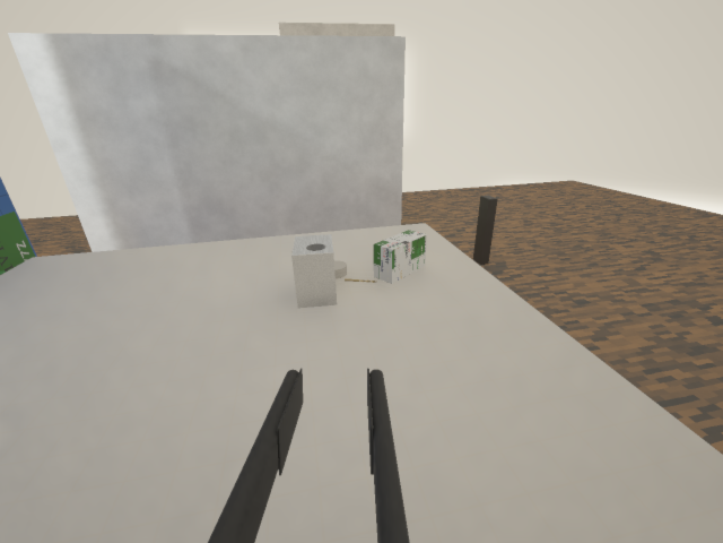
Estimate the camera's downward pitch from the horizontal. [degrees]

25

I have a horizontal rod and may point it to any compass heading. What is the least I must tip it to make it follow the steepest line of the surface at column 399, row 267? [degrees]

90

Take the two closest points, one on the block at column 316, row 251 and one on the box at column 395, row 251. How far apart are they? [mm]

63

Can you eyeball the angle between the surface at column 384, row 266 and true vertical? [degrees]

0

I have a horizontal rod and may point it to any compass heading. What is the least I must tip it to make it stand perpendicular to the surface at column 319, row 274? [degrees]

0

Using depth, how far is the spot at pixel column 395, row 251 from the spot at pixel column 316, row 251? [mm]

127

